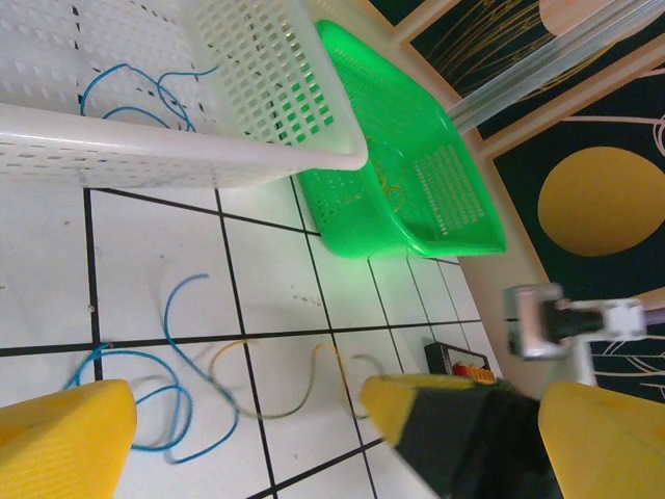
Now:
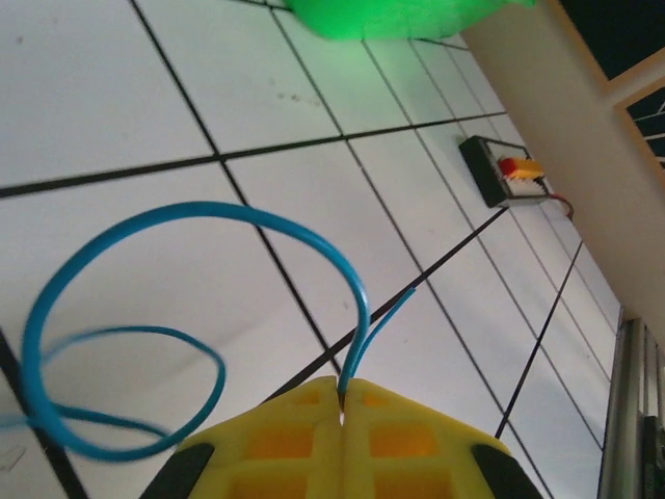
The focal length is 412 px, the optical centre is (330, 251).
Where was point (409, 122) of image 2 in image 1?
[387, 323]
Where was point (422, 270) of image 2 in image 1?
[362, 443]
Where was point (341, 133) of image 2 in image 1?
[330, 327]
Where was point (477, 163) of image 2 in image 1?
[435, 364]
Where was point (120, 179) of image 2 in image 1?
[185, 343]
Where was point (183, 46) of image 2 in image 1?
[244, 261]
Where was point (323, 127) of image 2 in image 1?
[318, 322]
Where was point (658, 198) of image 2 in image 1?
hidden
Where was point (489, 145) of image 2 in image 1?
[450, 351]
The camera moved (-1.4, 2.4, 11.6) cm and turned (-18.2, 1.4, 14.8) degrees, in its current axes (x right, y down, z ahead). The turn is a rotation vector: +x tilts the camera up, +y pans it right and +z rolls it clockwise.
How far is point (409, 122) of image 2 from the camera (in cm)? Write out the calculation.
Same point in image 1: (387, 323)
Lens distortion: small
Without the rotation = (387, 323) rotated by (18.2, -1.4, -14.8) degrees = (376, 177)
Shift in y = 177 − 122 = 55 px
Pixels from centre = 177 − 251 = -74 px
Depth = (focal length × move down − pixels from centre × move ahead) / shift = (412 × 2.4 − (-74) × 11.6) / 55 = (988.8 − (-858.4)) / 55 = 1847.2 / 55 = 33.6 cm
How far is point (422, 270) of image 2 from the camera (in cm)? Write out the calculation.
Same point in image 1: (362, 443)
Lens distortion: small
Without the rotation = (362, 443) rotated by (18.2, -1.4, -14.8) degrees = (377, 289)
Shift in x = 377 − 422 = -45 px
Pixels from centre = 377 − 330 = 47 px
Depth = (focal length × move right − pixels from centre × move ahead) / shift = (412 × (-1.4) − 47 × 11.6) / (-45) = (-576.8 − 545.2) / (-45) = -1122 / (-45) = 24.9 cm
